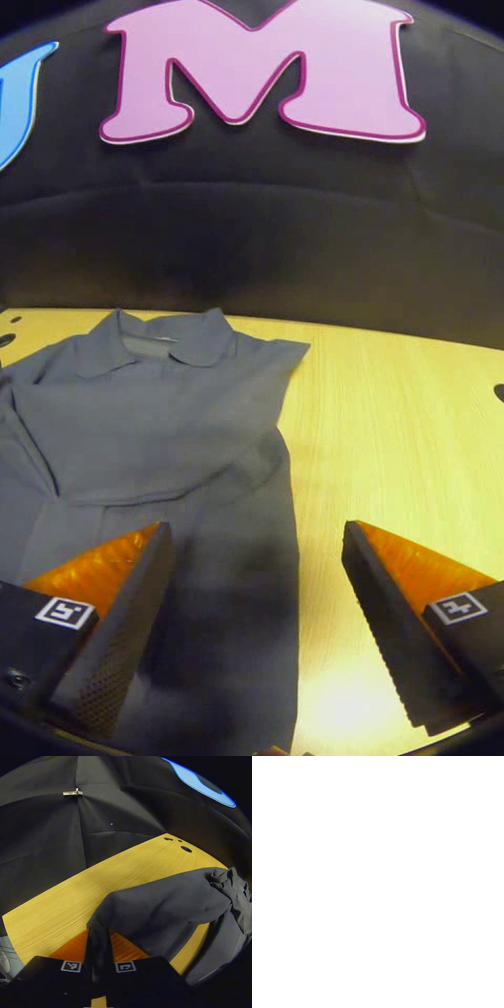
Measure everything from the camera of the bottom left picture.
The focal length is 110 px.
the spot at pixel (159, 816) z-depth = 47 cm
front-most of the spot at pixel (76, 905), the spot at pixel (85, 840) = The spot at pixel (76, 905)
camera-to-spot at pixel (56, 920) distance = 14 cm
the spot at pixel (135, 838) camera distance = 56 cm
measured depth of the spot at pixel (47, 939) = 11 cm
